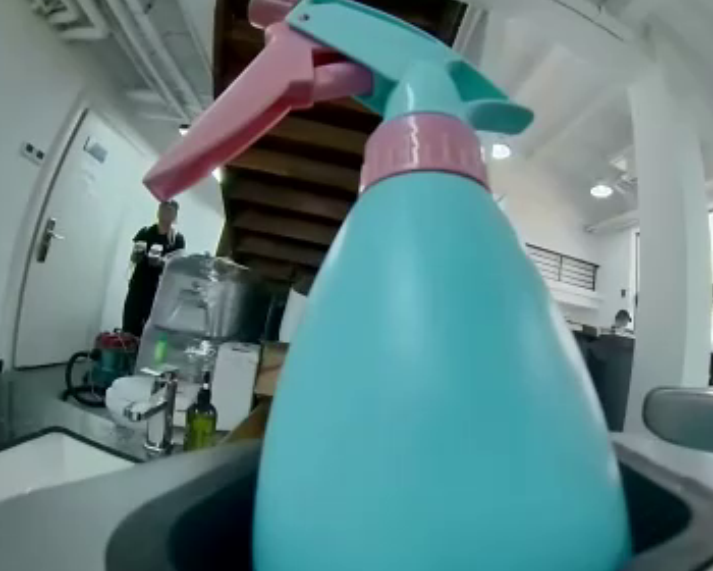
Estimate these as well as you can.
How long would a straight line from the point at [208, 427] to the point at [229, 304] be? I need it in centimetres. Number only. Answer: 123.7
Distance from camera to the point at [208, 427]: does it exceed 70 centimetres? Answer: nope
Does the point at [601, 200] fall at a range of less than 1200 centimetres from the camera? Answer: yep
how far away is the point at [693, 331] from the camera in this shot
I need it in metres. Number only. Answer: 0.638
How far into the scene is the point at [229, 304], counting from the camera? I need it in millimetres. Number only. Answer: 1721
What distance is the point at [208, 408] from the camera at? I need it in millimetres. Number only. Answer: 579
